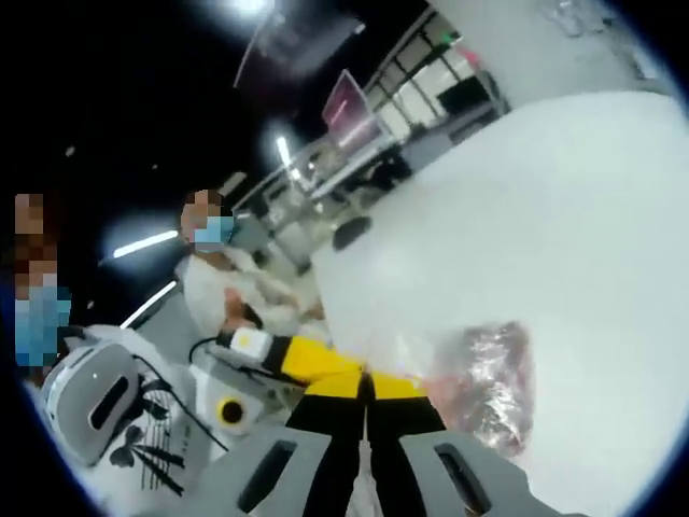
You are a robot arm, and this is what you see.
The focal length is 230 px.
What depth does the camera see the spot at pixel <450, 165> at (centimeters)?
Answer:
50.7 centimeters
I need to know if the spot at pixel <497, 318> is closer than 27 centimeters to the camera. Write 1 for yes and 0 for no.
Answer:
1
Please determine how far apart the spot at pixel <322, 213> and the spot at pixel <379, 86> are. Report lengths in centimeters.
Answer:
285.2 centimeters
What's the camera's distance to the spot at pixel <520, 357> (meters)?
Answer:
0.085 meters
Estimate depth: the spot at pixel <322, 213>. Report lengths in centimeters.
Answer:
419.3 centimeters
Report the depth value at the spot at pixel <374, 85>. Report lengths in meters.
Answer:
3.464 meters
